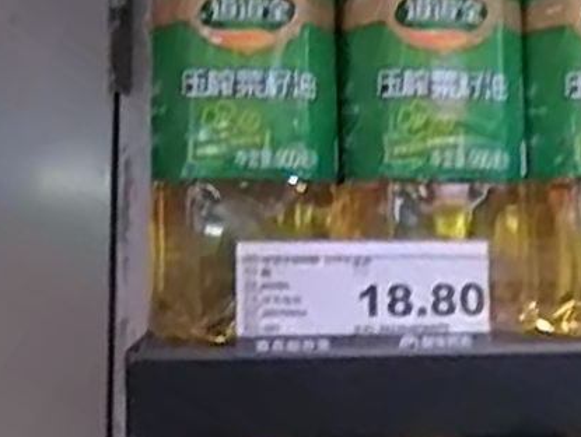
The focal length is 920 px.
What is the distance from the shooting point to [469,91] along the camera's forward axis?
34.9 centimetres

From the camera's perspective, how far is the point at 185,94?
34.6 centimetres

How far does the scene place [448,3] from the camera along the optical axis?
35.0 centimetres

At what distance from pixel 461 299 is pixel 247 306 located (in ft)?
0.25

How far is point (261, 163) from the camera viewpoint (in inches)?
13.71

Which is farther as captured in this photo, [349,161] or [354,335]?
[349,161]

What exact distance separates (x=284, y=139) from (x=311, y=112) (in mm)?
16

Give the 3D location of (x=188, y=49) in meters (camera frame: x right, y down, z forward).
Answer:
(-0.039, -0.065, 0.349)

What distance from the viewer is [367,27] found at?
0.35m

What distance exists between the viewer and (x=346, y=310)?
1.068ft

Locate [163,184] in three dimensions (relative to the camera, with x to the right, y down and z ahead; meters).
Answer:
(-0.049, -0.014, 0.357)

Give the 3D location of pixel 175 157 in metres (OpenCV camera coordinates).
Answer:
(-0.044, -0.023, 0.351)

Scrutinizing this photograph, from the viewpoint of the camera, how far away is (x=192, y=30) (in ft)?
1.14

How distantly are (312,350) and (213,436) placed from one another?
32.1cm

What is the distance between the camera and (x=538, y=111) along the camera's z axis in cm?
36.6

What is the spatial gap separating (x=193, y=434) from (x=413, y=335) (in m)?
0.33

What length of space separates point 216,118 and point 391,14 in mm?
79

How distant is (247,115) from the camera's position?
0.35 metres

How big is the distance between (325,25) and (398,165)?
65mm

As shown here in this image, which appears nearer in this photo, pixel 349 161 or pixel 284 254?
pixel 284 254
